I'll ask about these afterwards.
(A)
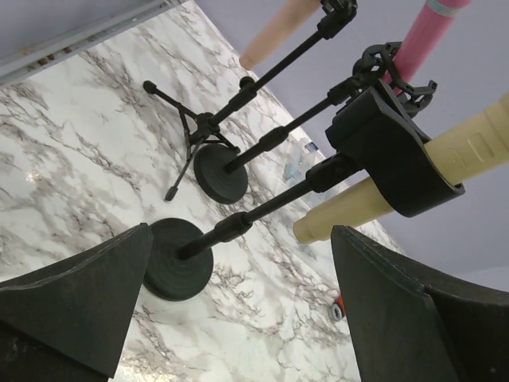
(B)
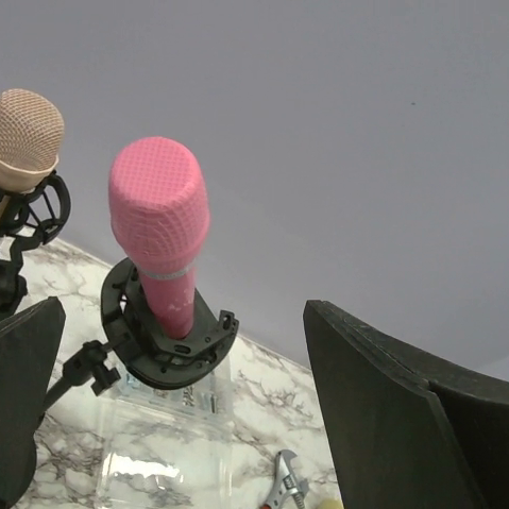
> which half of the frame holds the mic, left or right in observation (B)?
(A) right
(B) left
(B) left
